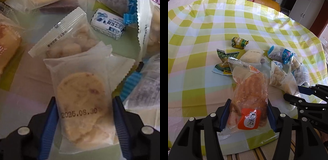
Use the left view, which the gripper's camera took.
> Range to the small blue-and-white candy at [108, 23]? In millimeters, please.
Maybe 151 mm.
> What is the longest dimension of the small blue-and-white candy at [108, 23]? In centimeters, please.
3.4 cm or so.
